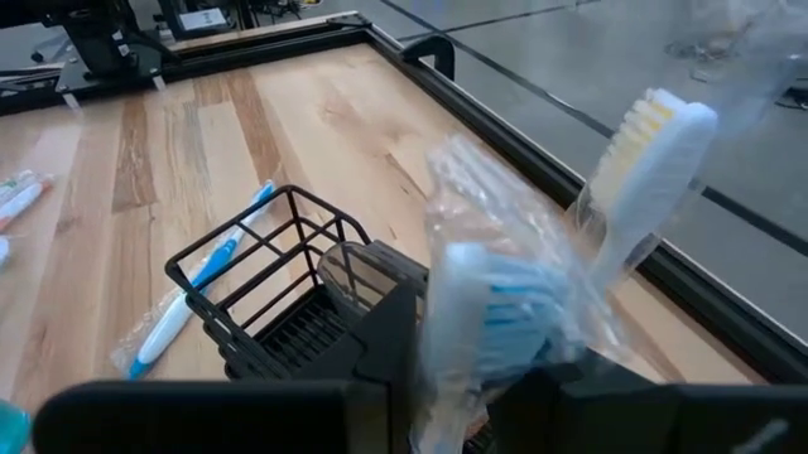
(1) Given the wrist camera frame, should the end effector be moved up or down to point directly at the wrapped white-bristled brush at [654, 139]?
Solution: up
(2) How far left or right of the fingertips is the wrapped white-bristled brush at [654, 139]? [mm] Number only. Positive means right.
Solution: 38
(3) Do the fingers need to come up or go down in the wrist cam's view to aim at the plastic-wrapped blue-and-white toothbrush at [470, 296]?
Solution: up
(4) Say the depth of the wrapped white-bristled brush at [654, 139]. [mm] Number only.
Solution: 79
